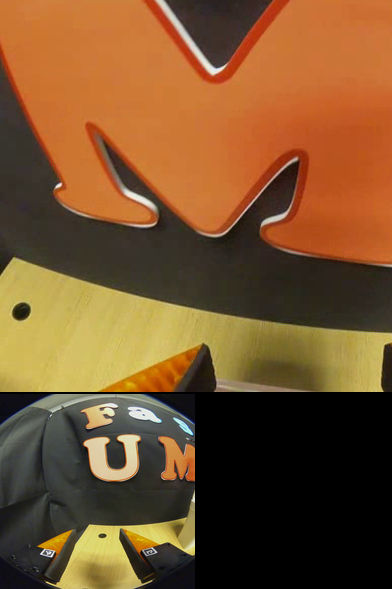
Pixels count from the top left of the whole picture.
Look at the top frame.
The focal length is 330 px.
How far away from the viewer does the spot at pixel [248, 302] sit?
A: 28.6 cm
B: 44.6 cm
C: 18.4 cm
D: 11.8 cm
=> B
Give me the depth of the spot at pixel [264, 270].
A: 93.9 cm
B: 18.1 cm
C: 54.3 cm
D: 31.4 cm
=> D
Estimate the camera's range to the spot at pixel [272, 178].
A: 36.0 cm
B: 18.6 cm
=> B
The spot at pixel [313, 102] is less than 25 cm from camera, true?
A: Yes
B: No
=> A
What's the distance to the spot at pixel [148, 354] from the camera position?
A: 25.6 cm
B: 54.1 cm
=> B
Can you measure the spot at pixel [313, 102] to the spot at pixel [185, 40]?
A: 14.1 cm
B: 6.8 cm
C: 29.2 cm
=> B
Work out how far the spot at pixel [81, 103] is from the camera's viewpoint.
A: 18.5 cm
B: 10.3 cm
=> A
